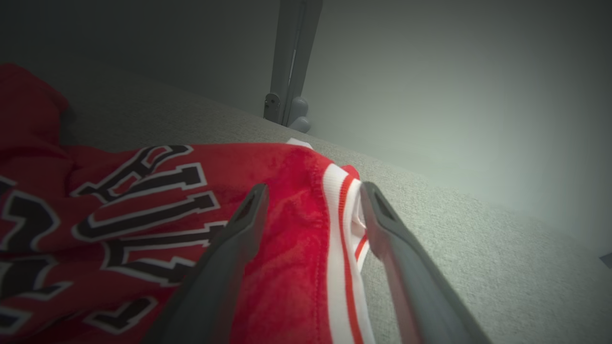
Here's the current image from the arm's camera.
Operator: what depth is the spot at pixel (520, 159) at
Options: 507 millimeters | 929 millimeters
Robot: 507 millimeters
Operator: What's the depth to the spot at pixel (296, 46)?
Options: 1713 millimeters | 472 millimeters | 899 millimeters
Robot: 472 millimeters
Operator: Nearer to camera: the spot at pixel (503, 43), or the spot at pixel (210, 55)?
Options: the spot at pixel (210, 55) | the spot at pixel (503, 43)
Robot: the spot at pixel (503, 43)
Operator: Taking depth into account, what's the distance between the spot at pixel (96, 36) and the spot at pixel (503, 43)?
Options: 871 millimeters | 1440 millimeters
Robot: 871 millimeters
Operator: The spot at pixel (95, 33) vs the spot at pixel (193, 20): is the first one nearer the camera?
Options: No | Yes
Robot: No
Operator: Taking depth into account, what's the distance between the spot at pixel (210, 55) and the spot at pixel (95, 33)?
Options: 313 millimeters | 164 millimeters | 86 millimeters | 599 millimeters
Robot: 313 millimeters
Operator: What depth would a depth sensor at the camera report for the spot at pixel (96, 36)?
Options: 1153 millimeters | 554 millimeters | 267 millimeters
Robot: 554 millimeters
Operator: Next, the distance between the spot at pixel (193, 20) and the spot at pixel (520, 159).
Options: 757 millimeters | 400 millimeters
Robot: 757 millimeters
